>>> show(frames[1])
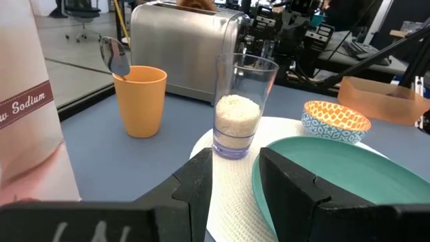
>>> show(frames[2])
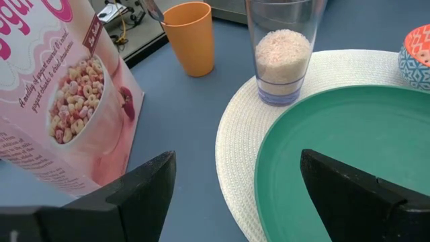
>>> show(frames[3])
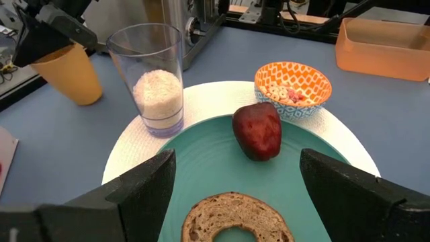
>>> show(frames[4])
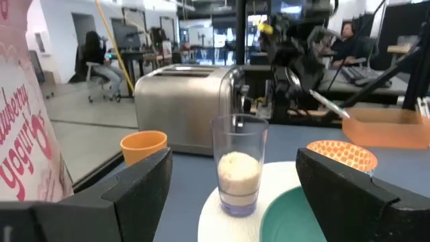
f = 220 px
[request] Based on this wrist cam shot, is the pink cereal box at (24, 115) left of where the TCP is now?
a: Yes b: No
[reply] a: Yes
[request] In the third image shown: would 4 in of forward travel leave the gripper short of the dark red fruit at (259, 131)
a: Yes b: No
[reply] a: Yes
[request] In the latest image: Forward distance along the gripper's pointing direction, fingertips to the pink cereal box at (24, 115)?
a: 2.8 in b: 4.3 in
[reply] a: 2.8 in
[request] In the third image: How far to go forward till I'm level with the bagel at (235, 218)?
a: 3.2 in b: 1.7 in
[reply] a: 3.2 in
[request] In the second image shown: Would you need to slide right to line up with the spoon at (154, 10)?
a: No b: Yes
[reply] a: No
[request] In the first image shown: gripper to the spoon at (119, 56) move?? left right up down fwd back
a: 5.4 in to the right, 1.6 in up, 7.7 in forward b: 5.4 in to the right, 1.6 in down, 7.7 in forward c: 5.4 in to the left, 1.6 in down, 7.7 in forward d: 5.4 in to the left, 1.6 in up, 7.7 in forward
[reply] d: 5.4 in to the left, 1.6 in up, 7.7 in forward
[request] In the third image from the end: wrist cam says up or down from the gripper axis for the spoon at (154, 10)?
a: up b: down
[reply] a: up
